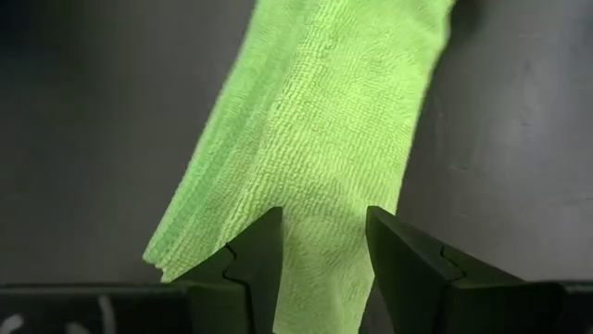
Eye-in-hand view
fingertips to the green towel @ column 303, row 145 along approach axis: 24 mm.
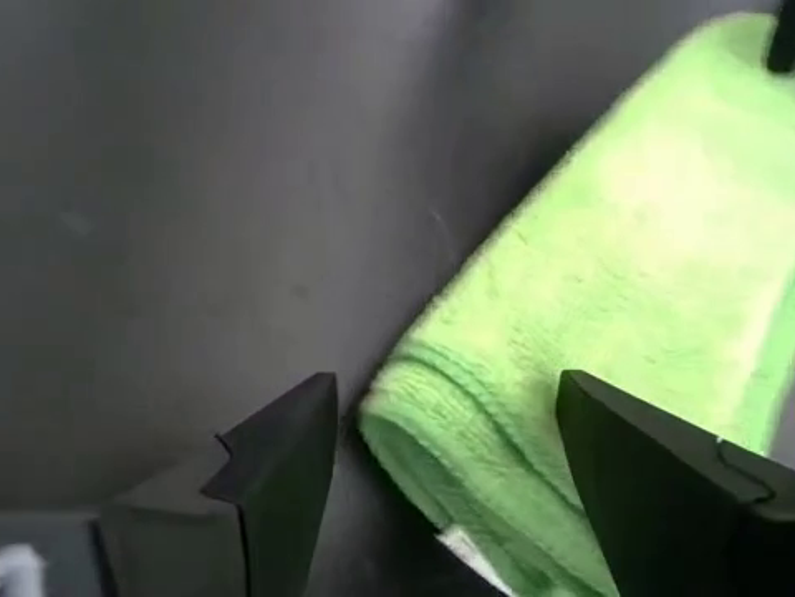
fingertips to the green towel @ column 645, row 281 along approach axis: 25 mm.
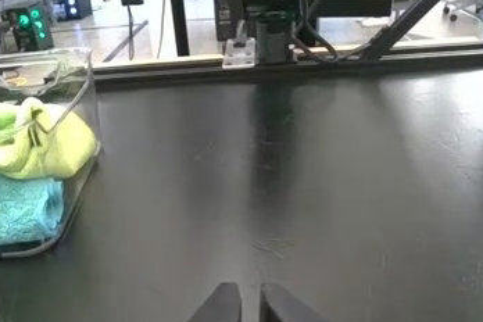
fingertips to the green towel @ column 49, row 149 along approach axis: 295 mm.
